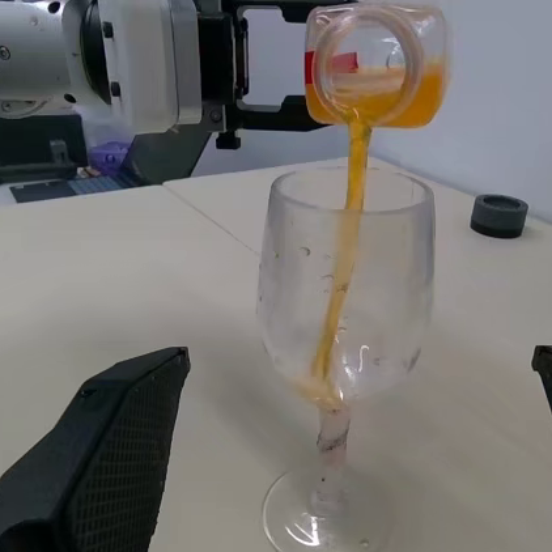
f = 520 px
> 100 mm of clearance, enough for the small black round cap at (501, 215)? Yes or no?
Yes
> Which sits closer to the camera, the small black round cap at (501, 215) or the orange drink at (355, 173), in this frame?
I'd say the orange drink.
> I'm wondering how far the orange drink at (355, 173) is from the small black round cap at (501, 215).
0.515 m or so.
